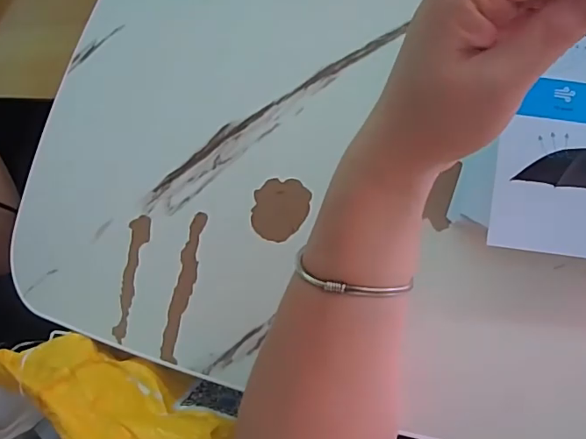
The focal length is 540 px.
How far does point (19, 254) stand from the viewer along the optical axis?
430 mm

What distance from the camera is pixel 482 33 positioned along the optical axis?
17.9 cm

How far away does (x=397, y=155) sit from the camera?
20.6cm

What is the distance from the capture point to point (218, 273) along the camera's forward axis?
357mm

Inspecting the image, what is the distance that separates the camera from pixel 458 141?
0.192 metres

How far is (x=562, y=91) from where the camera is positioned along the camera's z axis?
28.0 centimetres
